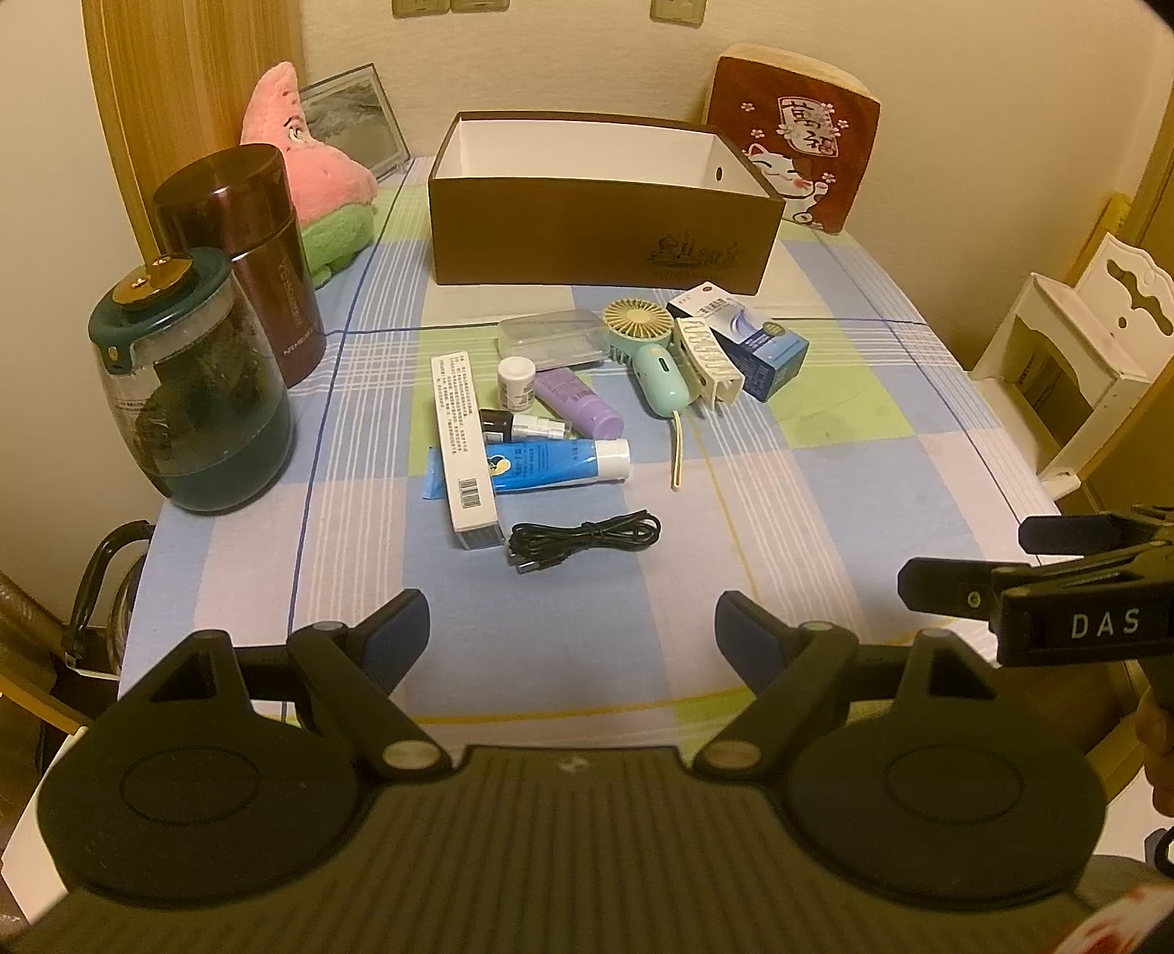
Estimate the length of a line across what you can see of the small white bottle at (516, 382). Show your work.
Real size ≈ 4.1 cm
Opposite edges: (516, 356), (516, 413)
Apparent size = 413 - 356 = 57 px
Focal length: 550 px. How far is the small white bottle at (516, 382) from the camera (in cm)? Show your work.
Depth = focal length · real size / apparent size = 550 · 4.1 / 57 = 39.6 cm
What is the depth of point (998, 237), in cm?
96.0
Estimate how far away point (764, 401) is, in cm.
44.4
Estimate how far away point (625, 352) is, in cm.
45.3
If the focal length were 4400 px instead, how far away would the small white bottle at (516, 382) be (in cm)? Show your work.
Depth = focal length · real size / apparent size = 4400 · 4.1 / 57 = 316.5 cm
